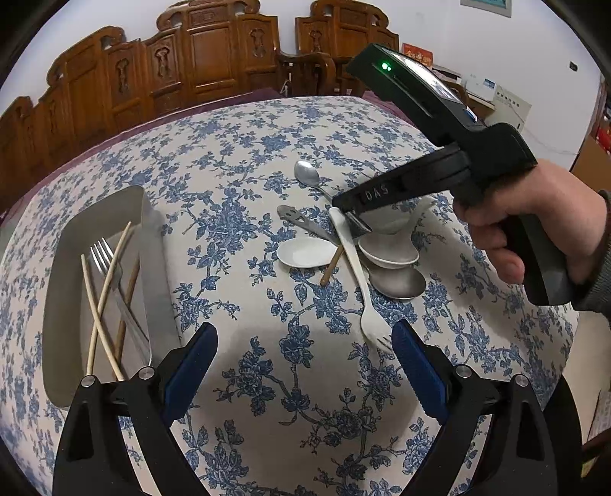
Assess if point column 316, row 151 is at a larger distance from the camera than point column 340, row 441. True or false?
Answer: True
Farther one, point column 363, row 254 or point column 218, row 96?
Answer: Point column 218, row 96
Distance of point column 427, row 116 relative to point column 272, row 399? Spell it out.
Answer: Eight inches
